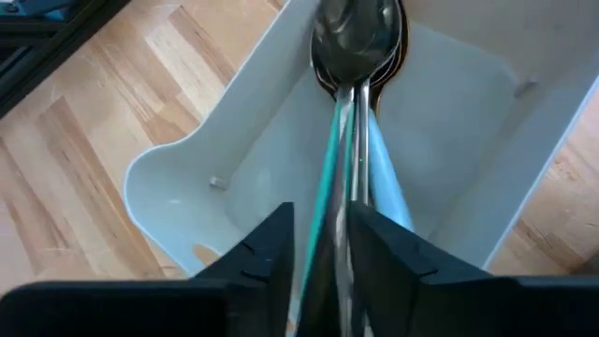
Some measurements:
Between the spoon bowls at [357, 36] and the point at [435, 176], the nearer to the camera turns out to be the spoon bowls at [357, 36].
